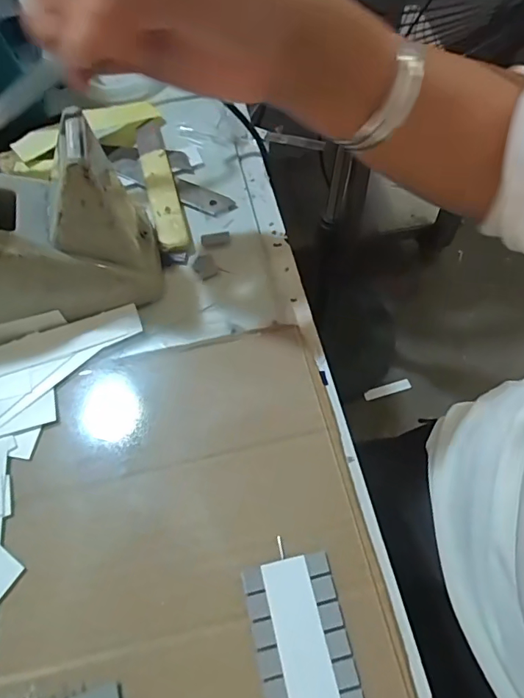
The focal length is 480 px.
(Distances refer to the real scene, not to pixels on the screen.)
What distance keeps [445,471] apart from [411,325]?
788mm

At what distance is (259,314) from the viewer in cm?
29.6

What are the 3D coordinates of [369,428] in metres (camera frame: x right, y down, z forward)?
(0.226, 0.166, 1.021)

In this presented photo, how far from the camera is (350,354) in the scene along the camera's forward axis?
1.09 metres

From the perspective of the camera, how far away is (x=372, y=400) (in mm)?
1065

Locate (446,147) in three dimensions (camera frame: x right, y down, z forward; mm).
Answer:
(107, -117, 277)

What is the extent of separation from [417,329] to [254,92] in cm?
95.8

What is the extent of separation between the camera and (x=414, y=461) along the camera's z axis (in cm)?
65.6

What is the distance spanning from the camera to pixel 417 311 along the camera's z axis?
3.674 ft

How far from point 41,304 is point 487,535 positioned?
1.046ft

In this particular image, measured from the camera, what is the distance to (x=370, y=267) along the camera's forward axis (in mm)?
1132

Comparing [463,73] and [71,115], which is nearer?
[71,115]

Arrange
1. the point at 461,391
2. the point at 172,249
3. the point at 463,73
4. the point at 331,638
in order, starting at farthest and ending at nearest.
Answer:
the point at 461,391 → the point at 172,249 → the point at 463,73 → the point at 331,638

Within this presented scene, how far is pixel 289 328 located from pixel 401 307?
89.4cm

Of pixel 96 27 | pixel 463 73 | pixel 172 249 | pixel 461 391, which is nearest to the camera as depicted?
pixel 96 27

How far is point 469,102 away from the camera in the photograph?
0.863 feet

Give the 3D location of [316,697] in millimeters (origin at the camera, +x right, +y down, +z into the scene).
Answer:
(22, 142, 202)

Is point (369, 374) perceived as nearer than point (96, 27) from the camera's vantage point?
No

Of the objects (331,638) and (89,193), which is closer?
(331,638)

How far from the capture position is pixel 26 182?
0.907 feet

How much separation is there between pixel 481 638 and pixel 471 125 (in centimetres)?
31.8

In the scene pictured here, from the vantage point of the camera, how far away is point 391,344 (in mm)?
1104

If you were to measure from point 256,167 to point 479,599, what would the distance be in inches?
13.26
